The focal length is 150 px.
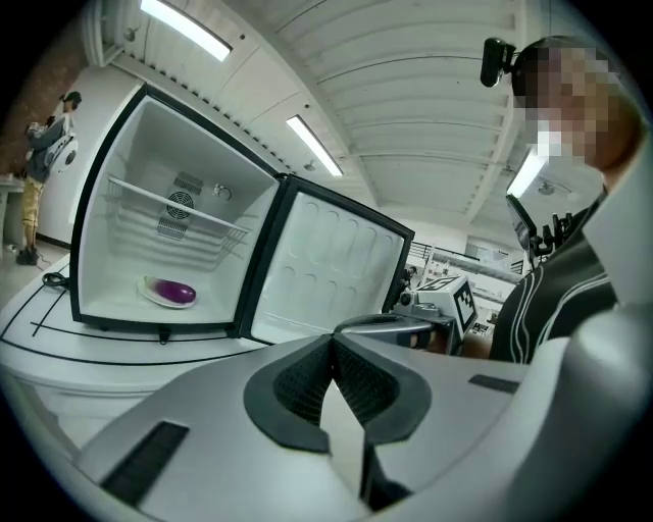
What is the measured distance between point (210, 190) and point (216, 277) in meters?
0.30

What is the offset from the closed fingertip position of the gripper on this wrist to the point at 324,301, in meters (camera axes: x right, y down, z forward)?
(-0.025, 0.059, 0.292)

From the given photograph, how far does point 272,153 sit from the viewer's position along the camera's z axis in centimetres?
285.0

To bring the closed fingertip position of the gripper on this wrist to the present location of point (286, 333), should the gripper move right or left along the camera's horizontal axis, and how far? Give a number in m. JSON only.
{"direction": "left", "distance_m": 0.127}

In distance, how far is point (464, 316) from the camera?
152 millimetres

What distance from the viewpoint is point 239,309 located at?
370 millimetres

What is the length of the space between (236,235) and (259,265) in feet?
0.57

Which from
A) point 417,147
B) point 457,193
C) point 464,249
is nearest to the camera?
point 417,147

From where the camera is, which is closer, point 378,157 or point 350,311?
point 350,311

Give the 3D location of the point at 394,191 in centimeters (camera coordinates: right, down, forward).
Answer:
(134.6, -147.1, 301.6)

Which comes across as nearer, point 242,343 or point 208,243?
point 242,343

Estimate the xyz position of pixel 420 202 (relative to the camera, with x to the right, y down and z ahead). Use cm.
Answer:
(196.0, -125.8, 299.8)

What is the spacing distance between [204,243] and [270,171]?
1.106 feet

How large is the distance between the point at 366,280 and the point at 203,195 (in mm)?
590

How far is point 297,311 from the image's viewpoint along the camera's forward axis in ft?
1.25

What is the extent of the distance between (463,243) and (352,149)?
306.6cm

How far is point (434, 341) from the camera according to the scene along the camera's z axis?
143mm

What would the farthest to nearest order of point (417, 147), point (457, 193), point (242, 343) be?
1. point (457, 193)
2. point (417, 147)
3. point (242, 343)

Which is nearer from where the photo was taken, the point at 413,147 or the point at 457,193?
the point at 413,147

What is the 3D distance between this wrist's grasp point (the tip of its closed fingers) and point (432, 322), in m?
0.11

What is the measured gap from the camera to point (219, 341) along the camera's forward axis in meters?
0.31

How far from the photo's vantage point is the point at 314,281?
0.40 metres

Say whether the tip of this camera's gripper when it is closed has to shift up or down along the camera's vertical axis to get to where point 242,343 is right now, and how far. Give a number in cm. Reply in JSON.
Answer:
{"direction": "down", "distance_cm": 16.9}

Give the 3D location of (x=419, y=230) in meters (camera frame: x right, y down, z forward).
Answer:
(2.131, -0.691, 3.396)

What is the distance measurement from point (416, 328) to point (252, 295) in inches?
14.23

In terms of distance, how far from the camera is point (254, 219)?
0.40 metres

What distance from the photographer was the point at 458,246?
2895mm
